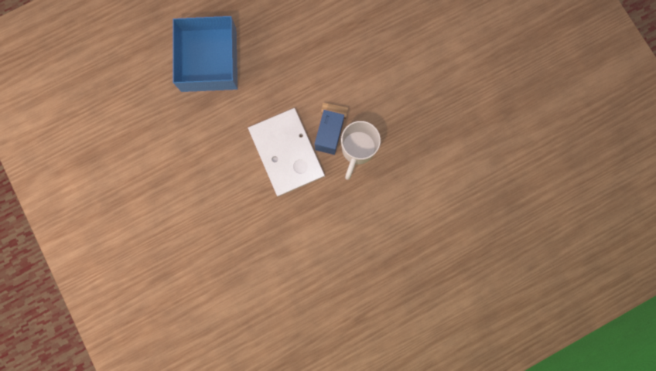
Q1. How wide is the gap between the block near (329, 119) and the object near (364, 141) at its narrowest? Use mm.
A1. 6

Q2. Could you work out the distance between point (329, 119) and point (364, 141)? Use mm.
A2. 95

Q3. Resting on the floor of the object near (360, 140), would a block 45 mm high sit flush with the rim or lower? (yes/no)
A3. Yes

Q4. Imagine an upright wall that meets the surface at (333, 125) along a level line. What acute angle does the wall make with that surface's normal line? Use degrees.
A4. 0

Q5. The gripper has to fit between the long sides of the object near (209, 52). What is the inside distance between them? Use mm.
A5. 115

